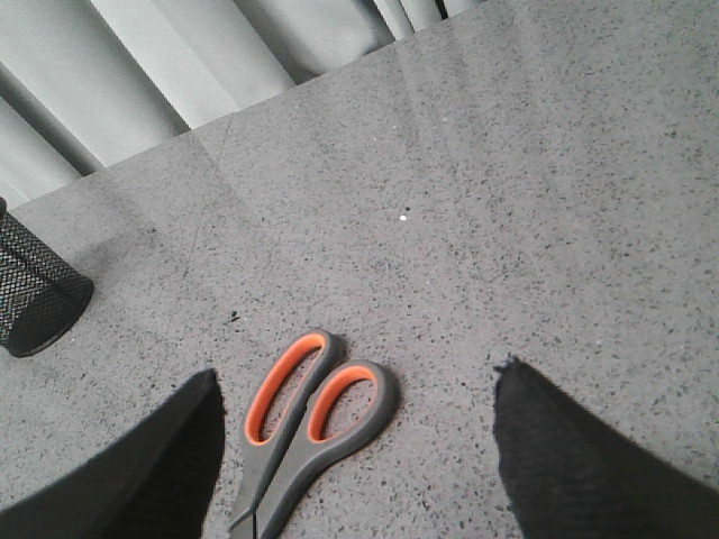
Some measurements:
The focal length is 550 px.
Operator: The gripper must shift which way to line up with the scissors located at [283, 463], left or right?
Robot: left
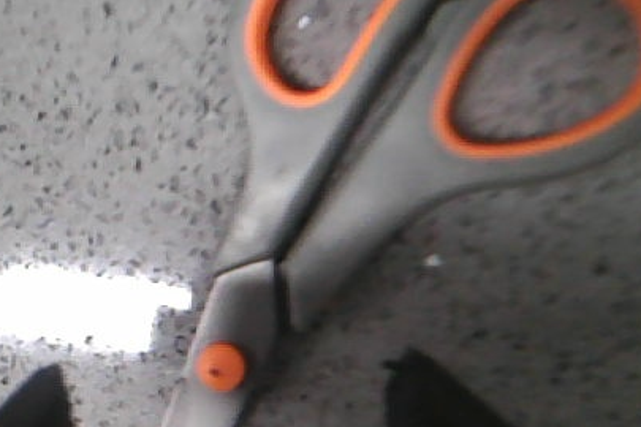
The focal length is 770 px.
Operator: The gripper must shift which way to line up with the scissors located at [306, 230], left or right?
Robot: right
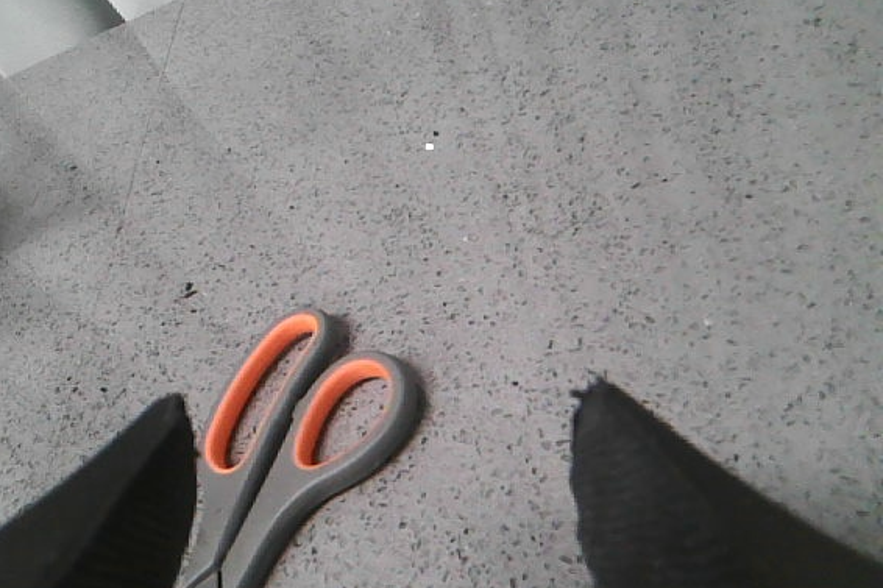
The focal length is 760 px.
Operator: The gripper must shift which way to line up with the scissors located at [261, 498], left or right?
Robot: left
